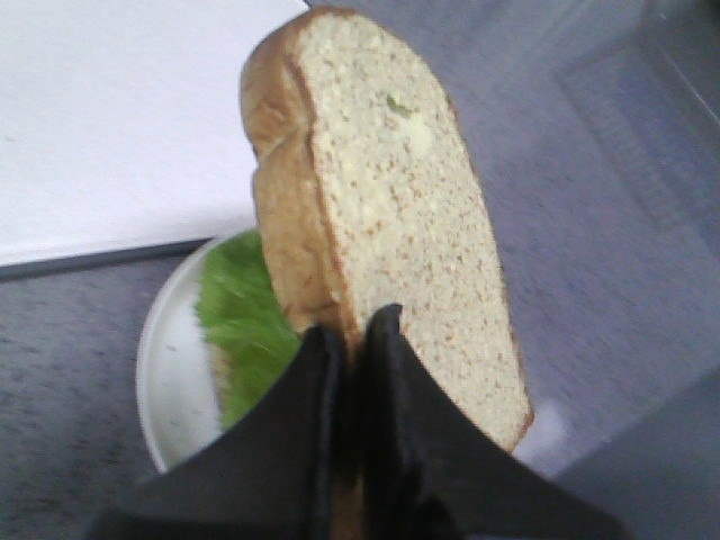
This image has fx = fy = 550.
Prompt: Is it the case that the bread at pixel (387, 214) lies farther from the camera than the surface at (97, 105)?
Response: Nope.

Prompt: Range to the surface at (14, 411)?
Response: 23.3 cm.

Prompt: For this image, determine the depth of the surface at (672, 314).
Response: 50.3 cm.

